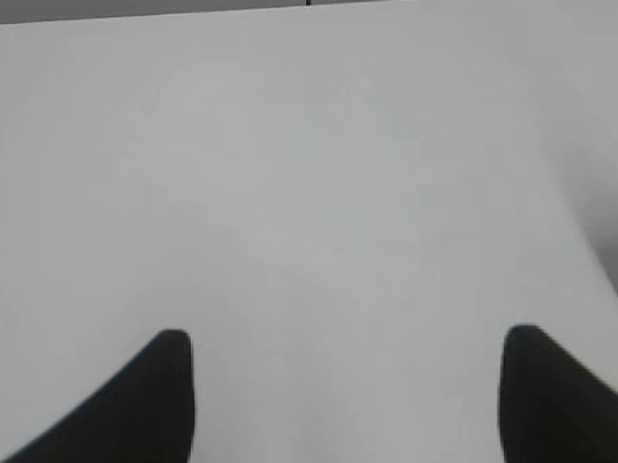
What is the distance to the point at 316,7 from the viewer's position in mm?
676

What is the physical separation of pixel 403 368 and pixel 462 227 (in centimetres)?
12.6

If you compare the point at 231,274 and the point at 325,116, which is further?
the point at 325,116

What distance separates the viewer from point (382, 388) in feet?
1.299

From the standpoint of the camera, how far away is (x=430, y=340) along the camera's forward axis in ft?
1.370

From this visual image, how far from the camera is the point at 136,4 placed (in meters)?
0.757

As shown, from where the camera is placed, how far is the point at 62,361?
1.326 ft

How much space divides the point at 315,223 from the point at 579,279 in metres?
0.186

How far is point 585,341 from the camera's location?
414 mm

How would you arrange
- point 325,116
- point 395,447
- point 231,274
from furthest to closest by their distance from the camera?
point 325,116 → point 231,274 → point 395,447

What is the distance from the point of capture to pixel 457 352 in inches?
16.20

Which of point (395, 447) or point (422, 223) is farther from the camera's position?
point (422, 223)

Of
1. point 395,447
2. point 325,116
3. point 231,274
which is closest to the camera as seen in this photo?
point 395,447

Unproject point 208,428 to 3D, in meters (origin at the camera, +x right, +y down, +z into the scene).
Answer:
(-0.054, 0.107, 0.375)

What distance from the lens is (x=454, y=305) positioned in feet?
1.428

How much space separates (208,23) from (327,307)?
14.37 inches

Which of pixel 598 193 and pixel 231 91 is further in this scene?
pixel 231 91

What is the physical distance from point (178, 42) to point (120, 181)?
7.75 inches

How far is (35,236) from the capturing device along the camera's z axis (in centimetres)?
46.9

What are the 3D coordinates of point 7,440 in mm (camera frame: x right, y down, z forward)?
(-160, 110, 369)

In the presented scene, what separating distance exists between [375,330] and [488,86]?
282 millimetres

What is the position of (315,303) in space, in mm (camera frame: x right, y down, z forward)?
(4, 47, 436)

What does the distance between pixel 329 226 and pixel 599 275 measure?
0.188 meters
